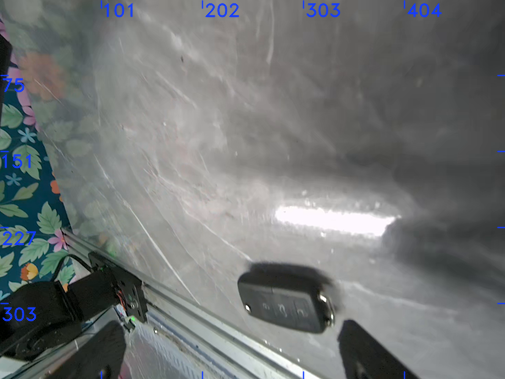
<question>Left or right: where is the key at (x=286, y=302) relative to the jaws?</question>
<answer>right</answer>
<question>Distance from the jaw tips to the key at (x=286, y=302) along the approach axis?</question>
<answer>4.4 centimeters</answer>
